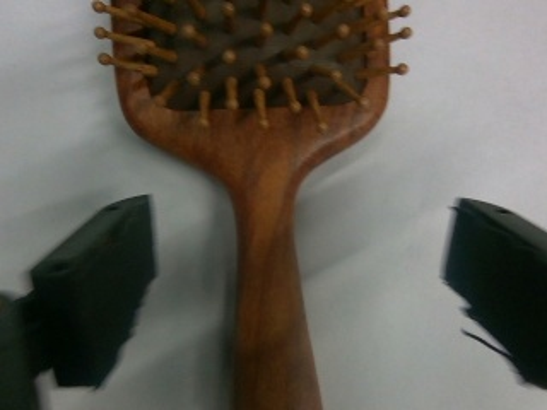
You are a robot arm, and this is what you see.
Report the depth value at pixel (194, 240).
A: 7.4 centimetres
B: 12.4 centimetres
B
Estimate how far from the lens pixel (438, 366) is.
A: 22.8 centimetres
B: 13.7 centimetres
B
What is the distance between the camera and pixel (505, 219)?
A: 7.8 centimetres
B: 12.8 centimetres
A
From this vantage point, how far off is pixel (363, 120)?
A: 36.1 centimetres
B: 19.0 centimetres
C: 5.3 centimetres
D: 10.0 centimetres
D
Please tell me the depth of pixel (52, 122) as seen from the camera.
A: 21.8 centimetres
B: 6.3 centimetres
C: 11.7 centimetres
C
Pixel (158, 99) — depth?
A: 4.9 centimetres
B: 9.9 centimetres
C: 20.3 centimetres
B
